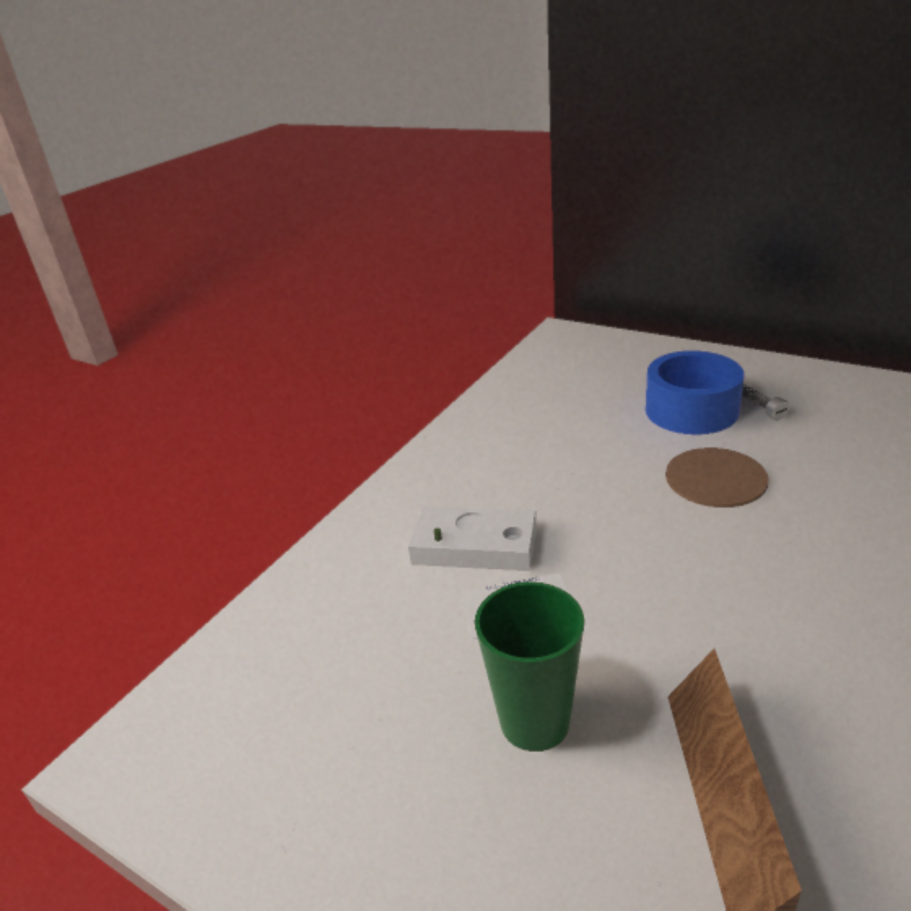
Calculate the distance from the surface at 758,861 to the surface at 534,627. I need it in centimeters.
18

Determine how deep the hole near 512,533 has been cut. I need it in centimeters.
1

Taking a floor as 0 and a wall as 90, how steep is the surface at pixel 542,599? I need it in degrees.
84

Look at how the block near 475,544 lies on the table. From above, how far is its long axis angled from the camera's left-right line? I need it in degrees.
10

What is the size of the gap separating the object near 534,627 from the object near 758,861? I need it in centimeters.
7

